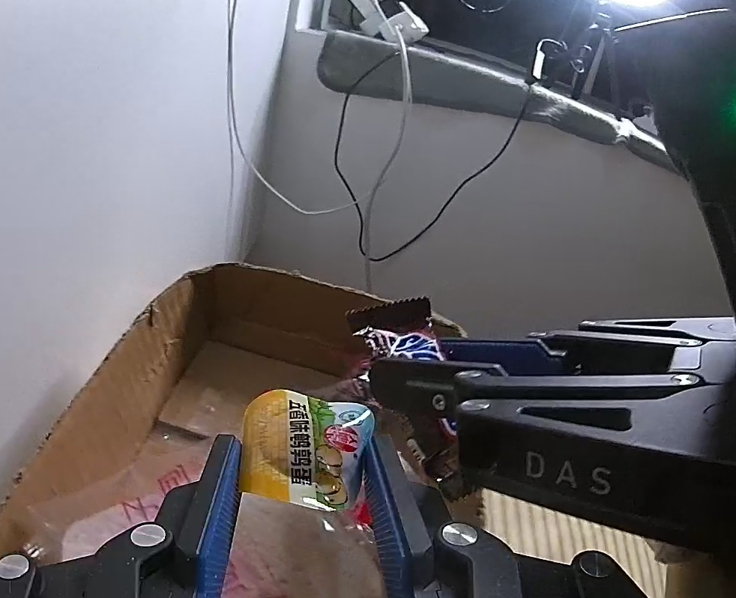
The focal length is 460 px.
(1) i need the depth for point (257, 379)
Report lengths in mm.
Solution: Roughly 274 millimeters.
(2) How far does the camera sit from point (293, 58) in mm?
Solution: Roughly 539 millimeters.
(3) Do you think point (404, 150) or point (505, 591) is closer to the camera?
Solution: Point (505, 591).
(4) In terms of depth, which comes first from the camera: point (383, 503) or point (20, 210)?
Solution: Point (383, 503).
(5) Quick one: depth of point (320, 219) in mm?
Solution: Roughly 652 millimeters.
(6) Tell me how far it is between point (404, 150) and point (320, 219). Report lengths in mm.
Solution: Roughly 156 millimeters.
